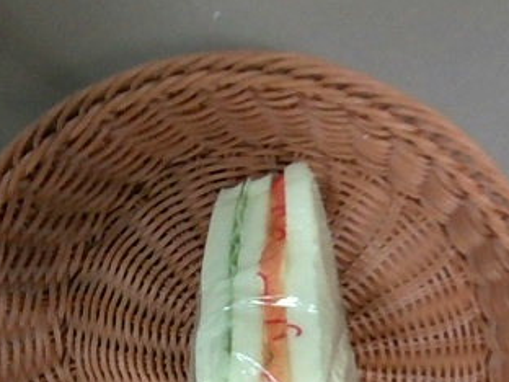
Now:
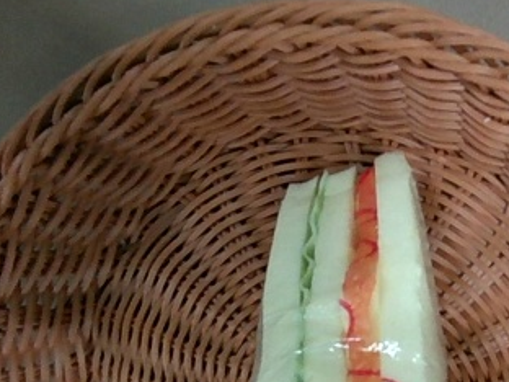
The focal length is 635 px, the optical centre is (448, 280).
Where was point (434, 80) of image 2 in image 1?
[325, 108]
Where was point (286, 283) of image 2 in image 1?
[218, 262]
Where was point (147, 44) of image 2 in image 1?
[106, 87]
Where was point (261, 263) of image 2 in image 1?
[201, 251]
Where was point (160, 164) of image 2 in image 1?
[118, 176]
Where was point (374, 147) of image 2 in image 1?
[287, 158]
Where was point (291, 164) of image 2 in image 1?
[222, 173]
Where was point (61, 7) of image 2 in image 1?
[31, 53]
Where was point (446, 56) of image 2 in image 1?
[330, 91]
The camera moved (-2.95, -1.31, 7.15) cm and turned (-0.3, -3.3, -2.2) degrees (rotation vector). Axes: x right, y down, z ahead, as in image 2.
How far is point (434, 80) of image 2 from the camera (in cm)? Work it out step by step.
In image 1: (325, 108)
Lens distortion: small
With the camera's turn undone = (325, 108) rotated by (0.3, 3.3, 2.2) degrees = (369, 102)
Shift in x = 369 - 434 = -65 px
Pixels from centre = 369 - 448 = -79 px
Depth = (focal length × move right - pixels from centre × move ahead) / shift = (635 × (-2.95) - (-79) × 7.15) / (-65) = (-1873.25 - (-564.85)) / (-65) = -1308.4 / (-65) = 20.1 cm
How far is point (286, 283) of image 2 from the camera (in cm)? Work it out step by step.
In image 1: (218, 262)
Lens distortion: small
With the camera's turn undone = (218, 262) rotated by (0.3, 3.3, 2.2) degrees = (259, 251)
Shift in y = 251 - 283 = -32 px
Pixels from centre = 251 - 280 = -29 px
Depth = (focal length × move down - pixels from centre × move ahead) / shift = (635 × (-1.31) - (-29) × 7.15) / (-32) = (-831.85 - (-207.35)) / (-32) = -624.5 / (-32) = 19.5 cm
